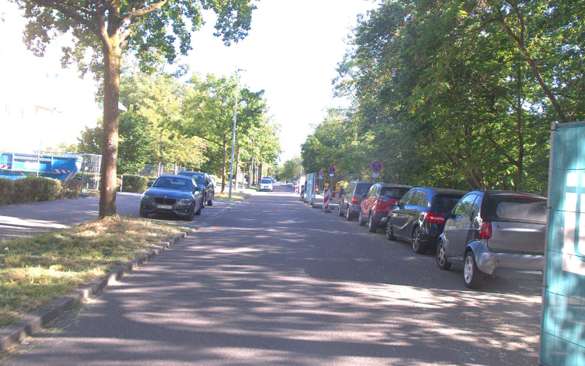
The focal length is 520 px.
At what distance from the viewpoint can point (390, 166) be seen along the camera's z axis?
29.8 m

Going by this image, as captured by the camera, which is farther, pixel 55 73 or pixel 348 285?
pixel 55 73

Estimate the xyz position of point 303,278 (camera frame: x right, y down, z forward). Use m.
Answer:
(0.18, 1.46, 8.38)

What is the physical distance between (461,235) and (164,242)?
6.35m

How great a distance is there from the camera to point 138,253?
32.6 ft

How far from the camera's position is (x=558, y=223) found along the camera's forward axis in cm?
380

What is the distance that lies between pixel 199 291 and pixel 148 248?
3683mm

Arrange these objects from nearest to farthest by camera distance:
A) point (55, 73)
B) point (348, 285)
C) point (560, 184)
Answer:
point (560, 184)
point (348, 285)
point (55, 73)

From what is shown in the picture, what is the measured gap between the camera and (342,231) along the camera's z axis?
1641 centimetres

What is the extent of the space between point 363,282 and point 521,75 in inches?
500

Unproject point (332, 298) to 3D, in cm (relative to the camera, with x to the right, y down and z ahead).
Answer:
(53, 147, 698)

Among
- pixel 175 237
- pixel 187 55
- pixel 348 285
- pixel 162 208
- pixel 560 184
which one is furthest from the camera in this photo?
pixel 162 208

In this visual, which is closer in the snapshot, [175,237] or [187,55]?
[175,237]

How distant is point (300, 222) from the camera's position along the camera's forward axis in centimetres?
1941

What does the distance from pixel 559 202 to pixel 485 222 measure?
14.2ft

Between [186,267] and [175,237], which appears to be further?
[175,237]

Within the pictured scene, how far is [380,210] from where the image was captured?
16684mm

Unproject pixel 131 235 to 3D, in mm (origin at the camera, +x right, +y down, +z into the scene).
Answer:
(-3654, 1142, 11900)

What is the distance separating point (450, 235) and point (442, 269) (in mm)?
653

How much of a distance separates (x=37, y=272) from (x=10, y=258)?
98 cm

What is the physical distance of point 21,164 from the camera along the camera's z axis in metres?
25.2

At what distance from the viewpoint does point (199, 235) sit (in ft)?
46.3

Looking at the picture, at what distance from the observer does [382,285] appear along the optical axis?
311 inches
